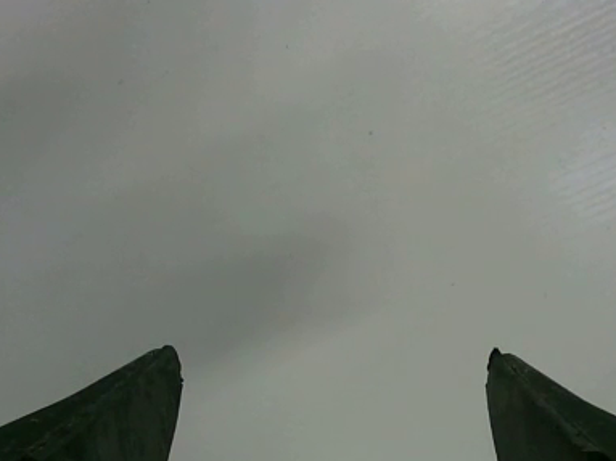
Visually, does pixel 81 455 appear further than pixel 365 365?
No

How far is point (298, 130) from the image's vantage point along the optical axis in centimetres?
24.5

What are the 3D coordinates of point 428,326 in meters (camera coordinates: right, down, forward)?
(0.054, 0.043, 0.277)

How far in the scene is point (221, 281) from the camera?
271 millimetres

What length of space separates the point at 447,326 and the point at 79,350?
0.165 meters

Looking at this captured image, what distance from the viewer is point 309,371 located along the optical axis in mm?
288

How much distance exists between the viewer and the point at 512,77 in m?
0.235

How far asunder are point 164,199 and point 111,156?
25 mm

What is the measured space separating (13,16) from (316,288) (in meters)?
0.149

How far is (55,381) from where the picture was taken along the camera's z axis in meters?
0.293

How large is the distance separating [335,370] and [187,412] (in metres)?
0.074

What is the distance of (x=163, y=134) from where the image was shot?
247 mm

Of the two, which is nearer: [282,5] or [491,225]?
[282,5]

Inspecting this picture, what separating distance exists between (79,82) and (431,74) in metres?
0.129

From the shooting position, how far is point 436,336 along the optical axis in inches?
10.98

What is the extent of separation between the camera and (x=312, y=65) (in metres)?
0.236

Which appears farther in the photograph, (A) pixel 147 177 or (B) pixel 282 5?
(A) pixel 147 177

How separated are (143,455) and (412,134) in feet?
0.534

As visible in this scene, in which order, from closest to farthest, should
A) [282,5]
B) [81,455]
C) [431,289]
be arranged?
[81,455] → [282,5] → [431,289]

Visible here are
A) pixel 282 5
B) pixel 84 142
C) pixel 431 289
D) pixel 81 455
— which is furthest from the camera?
pixel 431 289

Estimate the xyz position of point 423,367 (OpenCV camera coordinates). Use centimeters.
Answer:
(5.4, 6.3, 28.5)

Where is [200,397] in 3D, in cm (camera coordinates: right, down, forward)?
(-5.0, 7.9, 29.5)

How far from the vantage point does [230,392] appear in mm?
294
